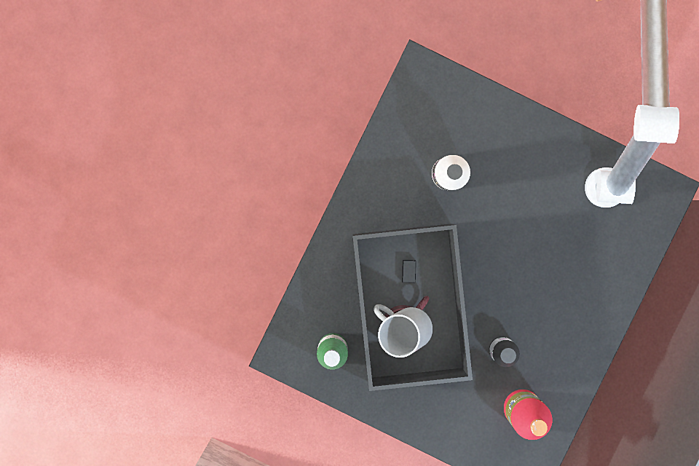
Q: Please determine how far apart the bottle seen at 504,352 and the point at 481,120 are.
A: 0.48 m
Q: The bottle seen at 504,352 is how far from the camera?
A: 3.29 m
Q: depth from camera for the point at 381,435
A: 4.04 m
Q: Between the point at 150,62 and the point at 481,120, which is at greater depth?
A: the point at 150,62
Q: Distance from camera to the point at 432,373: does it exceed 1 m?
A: yes
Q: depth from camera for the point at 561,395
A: 3.43 m
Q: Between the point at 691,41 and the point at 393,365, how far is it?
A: 1.19 m
